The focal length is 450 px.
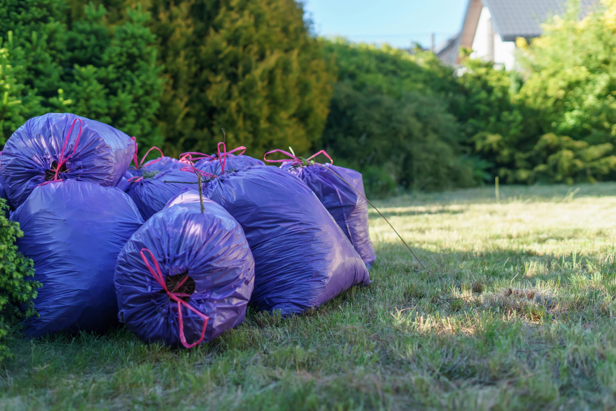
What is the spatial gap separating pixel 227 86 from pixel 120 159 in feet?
14.7

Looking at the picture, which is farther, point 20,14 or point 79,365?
point 20,14

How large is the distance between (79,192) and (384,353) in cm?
160

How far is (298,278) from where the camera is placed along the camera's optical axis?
7.32ft

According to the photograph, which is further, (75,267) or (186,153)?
(186,153)

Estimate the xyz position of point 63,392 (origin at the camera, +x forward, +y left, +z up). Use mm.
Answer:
(1519, 819, -627)

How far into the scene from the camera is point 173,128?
6.38 metres

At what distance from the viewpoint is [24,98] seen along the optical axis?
420 cm

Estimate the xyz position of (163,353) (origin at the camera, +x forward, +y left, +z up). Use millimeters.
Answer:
(1793, 574, -587)

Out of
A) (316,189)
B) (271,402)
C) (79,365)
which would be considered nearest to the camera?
(271,402)

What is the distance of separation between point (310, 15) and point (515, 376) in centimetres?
863

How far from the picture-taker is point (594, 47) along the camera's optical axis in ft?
34.3

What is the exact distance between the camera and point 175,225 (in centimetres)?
181

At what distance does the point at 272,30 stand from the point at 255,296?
604 centimetres

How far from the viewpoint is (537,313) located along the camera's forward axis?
2080mm

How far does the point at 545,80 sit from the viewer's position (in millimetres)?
11102

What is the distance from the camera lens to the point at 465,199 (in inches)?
316

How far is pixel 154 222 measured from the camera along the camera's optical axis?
1853 millimetres

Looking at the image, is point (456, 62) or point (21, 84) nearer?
point (21, 84)

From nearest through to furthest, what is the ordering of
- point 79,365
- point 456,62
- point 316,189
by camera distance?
point 79,365 → point 316,189 → point 456,62

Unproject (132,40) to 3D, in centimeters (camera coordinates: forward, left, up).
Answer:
(514, 199, 187)

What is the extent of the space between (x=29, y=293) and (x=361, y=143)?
26.2 ft

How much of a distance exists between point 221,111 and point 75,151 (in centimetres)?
462
